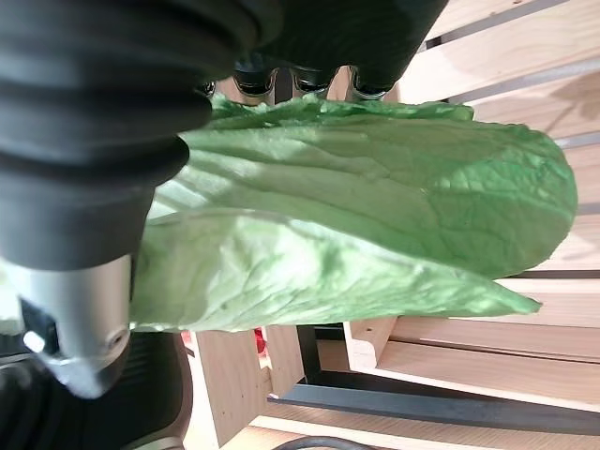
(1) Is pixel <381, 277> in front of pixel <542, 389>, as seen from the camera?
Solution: Yes.
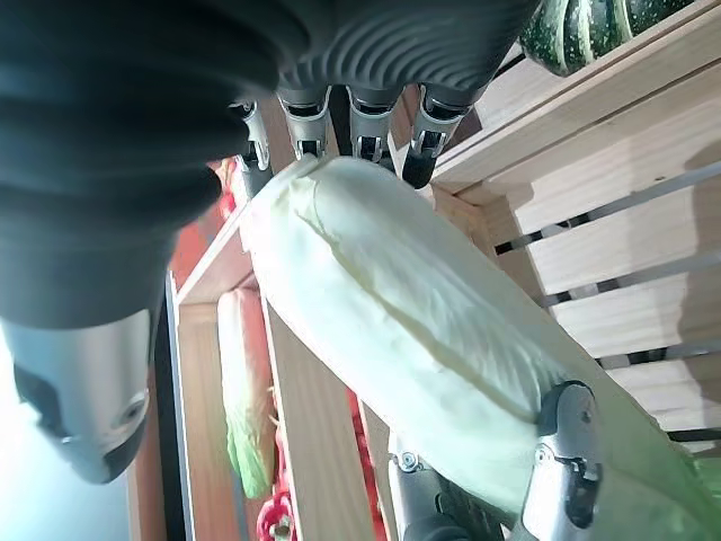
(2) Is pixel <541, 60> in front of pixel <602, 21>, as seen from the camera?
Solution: No.
